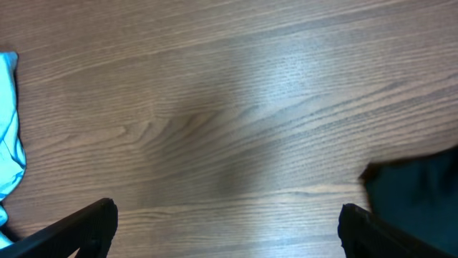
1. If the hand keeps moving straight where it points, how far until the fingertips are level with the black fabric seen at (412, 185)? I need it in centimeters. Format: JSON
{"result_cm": 16.9}
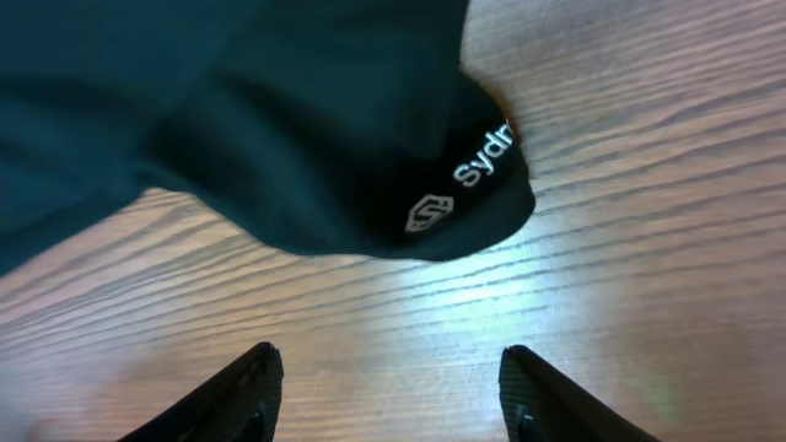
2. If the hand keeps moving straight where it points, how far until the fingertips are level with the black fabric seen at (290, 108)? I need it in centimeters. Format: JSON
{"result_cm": 9.2}
